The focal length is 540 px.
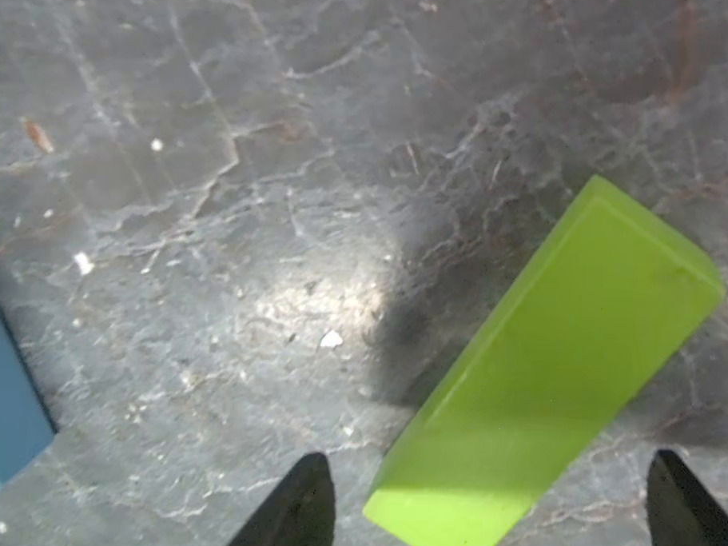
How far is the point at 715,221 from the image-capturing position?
0.260ft

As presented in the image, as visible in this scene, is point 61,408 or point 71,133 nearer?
point 71,133

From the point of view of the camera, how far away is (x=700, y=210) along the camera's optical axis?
0.260 ft

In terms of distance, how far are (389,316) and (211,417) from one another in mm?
50

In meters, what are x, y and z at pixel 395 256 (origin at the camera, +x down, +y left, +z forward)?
(-0.003, -0.007, 0.102)

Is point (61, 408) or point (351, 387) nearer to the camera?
point (351, 387)

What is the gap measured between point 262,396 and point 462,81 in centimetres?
7.7

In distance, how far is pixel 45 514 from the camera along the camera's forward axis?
0.167 meters

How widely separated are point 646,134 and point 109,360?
0.120m

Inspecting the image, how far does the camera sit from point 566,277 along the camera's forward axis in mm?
78

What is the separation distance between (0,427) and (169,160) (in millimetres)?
70

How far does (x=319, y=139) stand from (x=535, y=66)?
4.0 cm

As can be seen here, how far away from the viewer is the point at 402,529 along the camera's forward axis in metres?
0.111

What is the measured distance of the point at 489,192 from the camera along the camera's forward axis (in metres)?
0.091

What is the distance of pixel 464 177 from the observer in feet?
0.299

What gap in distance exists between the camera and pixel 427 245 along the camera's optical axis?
0.325ft

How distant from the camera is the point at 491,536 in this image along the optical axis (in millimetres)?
106

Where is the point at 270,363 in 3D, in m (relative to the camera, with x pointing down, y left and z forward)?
(0.016, 0.017, 0.123)

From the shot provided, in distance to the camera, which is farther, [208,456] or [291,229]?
[208,456]

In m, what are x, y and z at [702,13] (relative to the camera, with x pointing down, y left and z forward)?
(-0.036, -0.050, 0.067)

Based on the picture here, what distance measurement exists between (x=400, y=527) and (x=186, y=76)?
0.087 meters

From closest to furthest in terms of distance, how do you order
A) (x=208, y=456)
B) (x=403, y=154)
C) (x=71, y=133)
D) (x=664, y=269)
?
(x=664, y=269), (x=403, y=154), (x=71, y=133), (x=208, y=456)

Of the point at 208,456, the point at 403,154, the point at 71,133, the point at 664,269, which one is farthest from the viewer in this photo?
the point at 208,456
